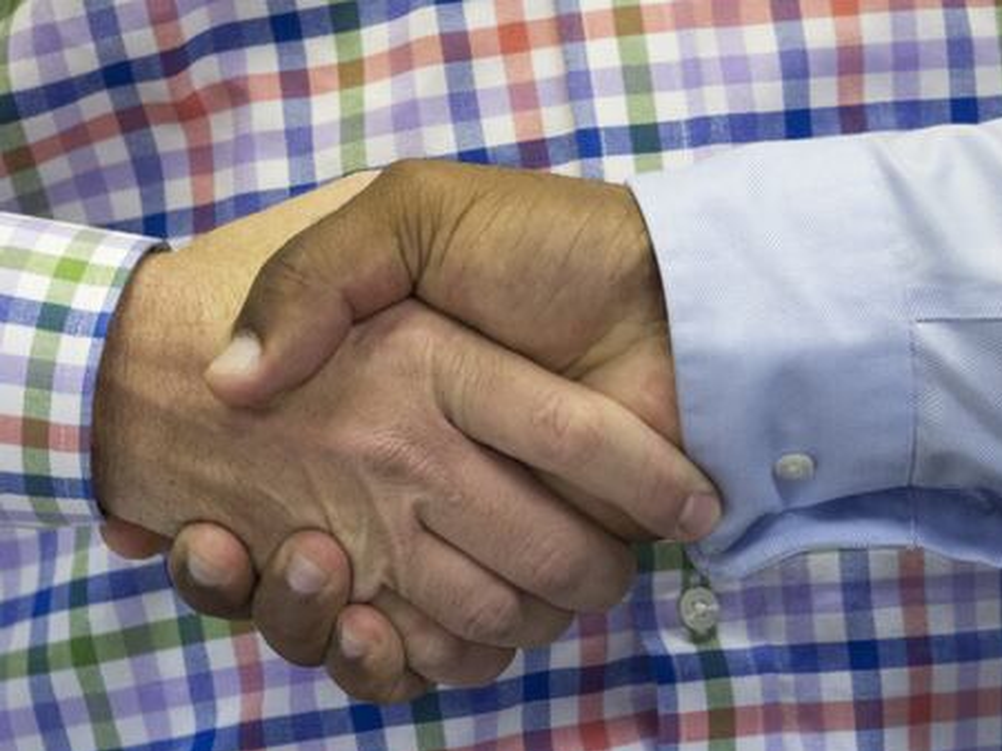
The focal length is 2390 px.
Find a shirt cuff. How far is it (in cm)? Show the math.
Position in the image: (783, 332)
Edges: (769, 145), (774, 554)
Span in the image = sqrt((774 - 769)^2 + (554 - 145)^2) = 409 px
Actual span: about 11.3 cm
Depth = focal length * actual span / span in the image = 2390 * 11.3 / 409 = 66.0 cm
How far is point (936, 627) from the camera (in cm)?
75.9
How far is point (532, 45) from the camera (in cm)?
74.9
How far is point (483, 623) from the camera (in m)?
0.699
